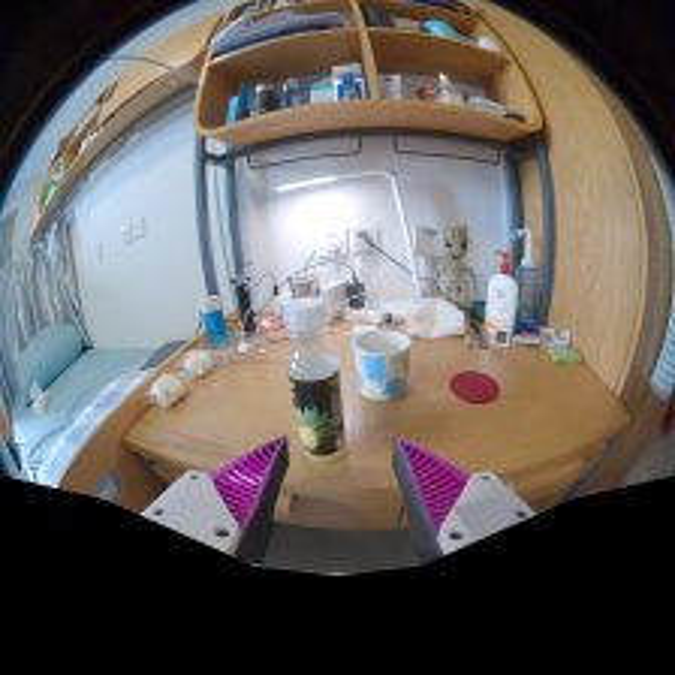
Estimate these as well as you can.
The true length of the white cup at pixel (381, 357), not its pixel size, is 0.11m.
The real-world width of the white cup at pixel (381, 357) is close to 0.07m.
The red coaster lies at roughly 0.41m from the camera.
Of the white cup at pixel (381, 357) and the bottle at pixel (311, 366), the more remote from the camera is the white cup.
